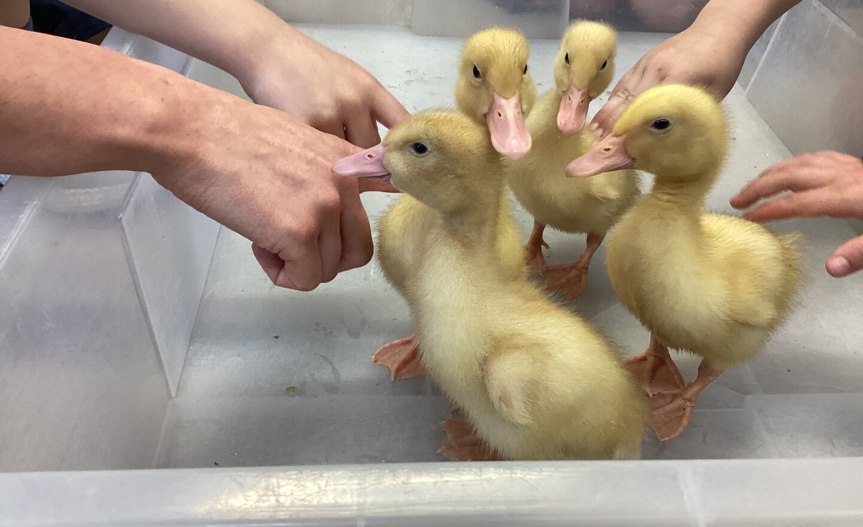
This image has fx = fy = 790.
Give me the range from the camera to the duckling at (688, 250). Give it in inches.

The duckling at (688, 250) sits about 14.9 in away.

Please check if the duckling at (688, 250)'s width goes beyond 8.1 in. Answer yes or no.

No

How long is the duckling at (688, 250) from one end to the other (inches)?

Somewhere around 6.5 in.

